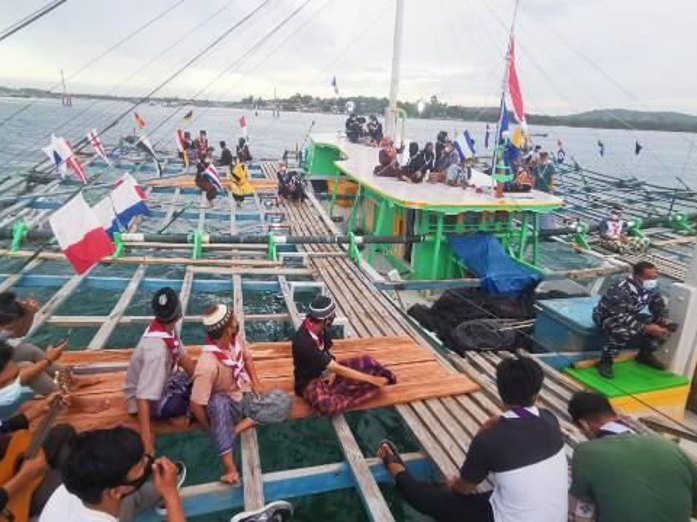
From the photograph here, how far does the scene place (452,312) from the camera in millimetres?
9036

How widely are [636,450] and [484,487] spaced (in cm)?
162

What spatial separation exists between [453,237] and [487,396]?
5622mm

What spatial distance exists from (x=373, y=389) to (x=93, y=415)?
9.98 feet

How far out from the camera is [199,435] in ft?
21.2

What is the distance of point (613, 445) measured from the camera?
126 inches

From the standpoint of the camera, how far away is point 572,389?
6.36 metres

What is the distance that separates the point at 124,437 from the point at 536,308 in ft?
26.4

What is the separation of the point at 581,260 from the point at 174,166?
74.7 feet

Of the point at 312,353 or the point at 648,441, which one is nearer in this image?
the point at 648,441

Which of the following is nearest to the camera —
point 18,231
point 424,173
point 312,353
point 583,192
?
point 312,353

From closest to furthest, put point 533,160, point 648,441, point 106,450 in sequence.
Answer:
point 106,450
point 648,441
point 533,160

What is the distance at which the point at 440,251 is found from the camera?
11391 millimetres

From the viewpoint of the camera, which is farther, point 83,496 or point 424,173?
point 424,173

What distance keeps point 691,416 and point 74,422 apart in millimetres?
8367

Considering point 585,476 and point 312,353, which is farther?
point 312,353

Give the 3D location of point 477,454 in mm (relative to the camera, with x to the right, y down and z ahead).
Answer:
(987, 1486, 3591)

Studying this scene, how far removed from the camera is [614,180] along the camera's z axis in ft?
93.7

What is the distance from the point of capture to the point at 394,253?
41.7ft

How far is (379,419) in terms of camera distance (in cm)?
720

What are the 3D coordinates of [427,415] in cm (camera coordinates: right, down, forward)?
(91, 178, 541)

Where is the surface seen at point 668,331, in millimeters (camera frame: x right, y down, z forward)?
(4441, 974, 6431)

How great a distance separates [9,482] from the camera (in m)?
3.54
